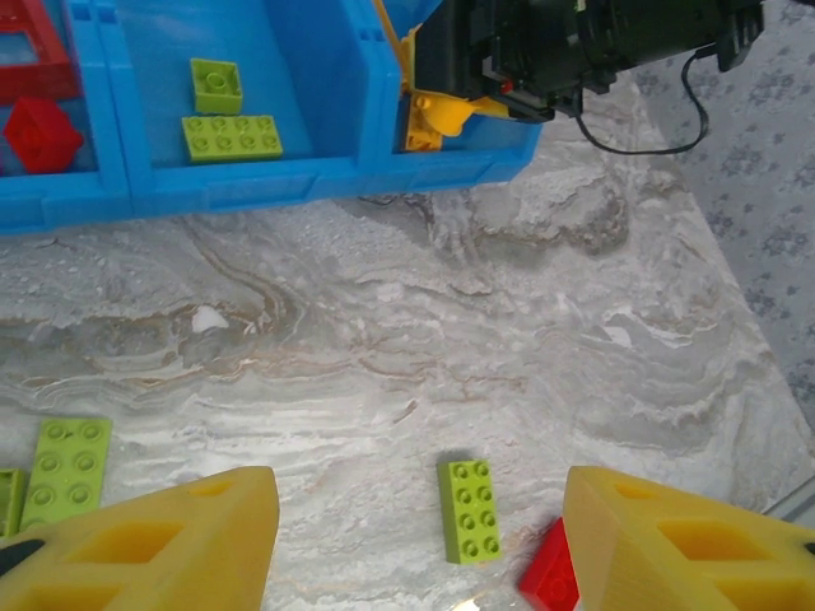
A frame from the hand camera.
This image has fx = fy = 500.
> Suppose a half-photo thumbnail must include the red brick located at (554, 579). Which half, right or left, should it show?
Right.
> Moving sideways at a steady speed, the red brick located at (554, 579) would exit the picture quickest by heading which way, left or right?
Right.
